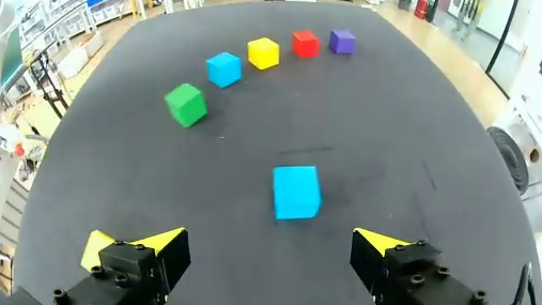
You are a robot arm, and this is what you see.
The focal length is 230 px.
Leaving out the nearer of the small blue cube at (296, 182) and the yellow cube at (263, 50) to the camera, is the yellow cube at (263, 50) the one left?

Yes.

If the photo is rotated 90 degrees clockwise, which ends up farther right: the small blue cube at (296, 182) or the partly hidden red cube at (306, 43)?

The partly hidden red cube.

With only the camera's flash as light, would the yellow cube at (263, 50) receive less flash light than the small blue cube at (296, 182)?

Yes.

